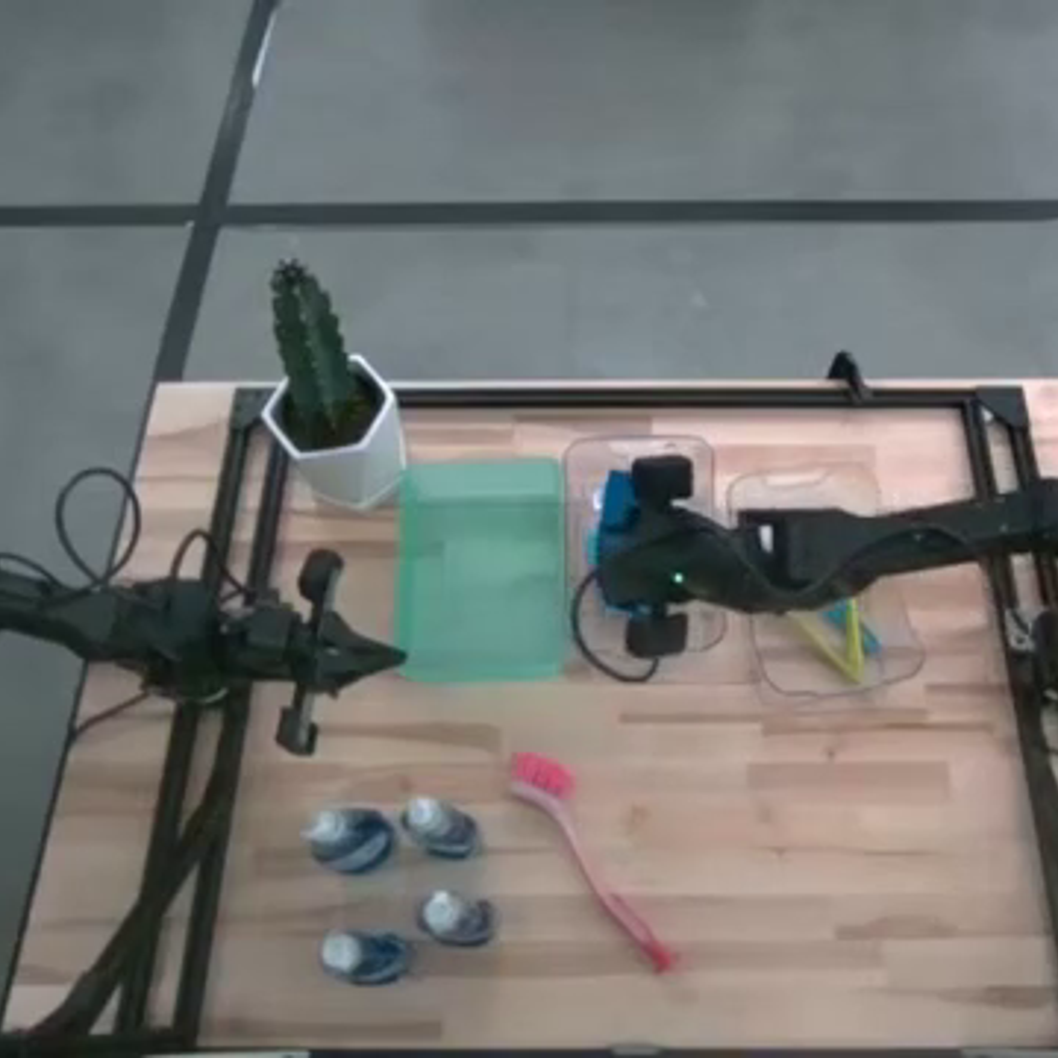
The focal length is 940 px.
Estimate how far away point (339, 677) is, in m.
0.873
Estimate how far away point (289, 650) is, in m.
0.842
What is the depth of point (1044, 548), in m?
0.673
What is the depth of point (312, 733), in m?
0.866
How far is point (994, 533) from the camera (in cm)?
68.4
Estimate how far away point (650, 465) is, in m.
0.847
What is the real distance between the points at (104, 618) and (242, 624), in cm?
13.3
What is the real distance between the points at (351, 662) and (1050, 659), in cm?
65.9
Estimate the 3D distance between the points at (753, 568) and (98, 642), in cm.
59.5
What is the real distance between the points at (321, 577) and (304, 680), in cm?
9.5
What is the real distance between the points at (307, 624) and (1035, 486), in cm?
63.4
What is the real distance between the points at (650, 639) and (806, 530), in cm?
20.0
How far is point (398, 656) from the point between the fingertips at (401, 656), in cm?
0.5
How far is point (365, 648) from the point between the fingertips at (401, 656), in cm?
3.3
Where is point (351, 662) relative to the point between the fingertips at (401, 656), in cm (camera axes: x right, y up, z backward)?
-4.3, -0.4, 1.4
